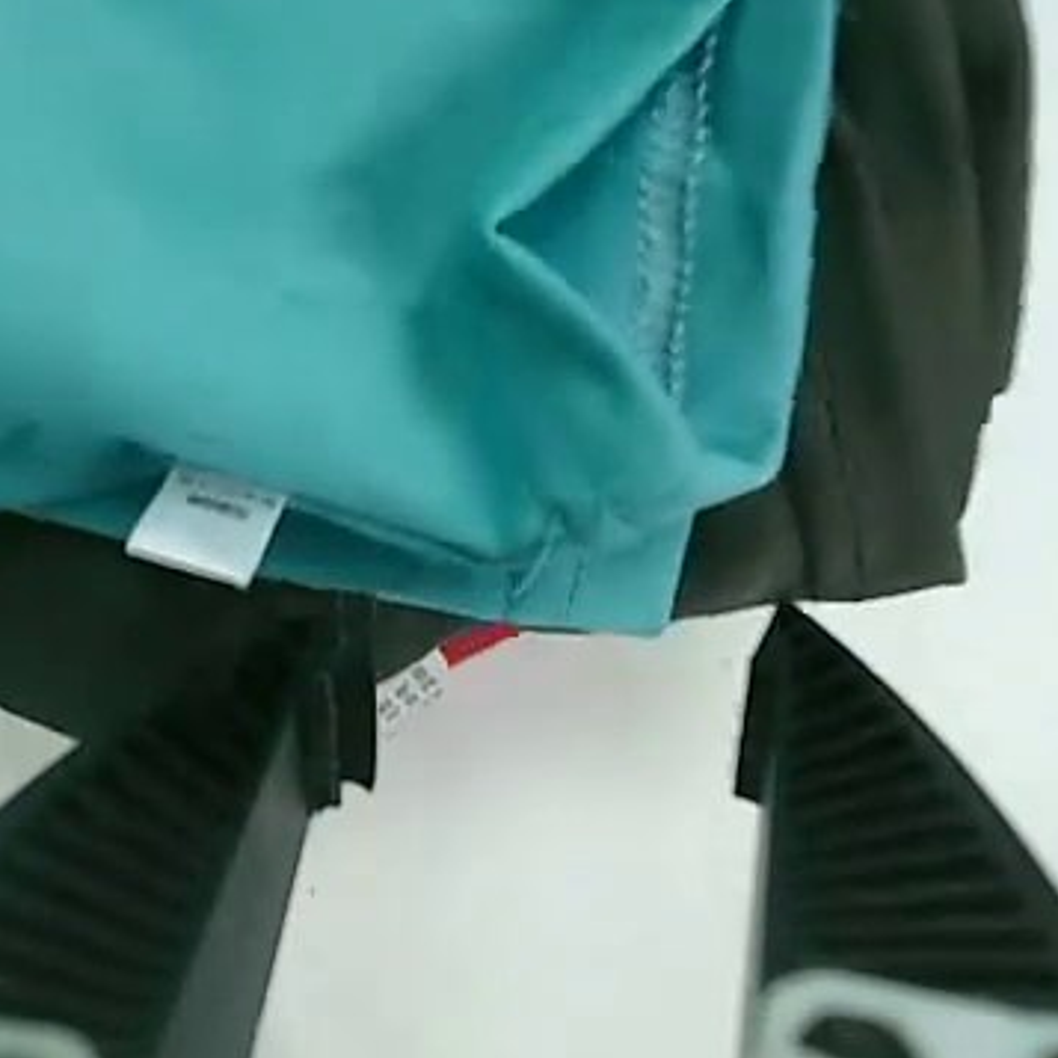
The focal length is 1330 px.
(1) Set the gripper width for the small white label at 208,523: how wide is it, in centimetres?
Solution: 1.4 centimetres
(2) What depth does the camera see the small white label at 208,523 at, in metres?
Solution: 0.149 metres
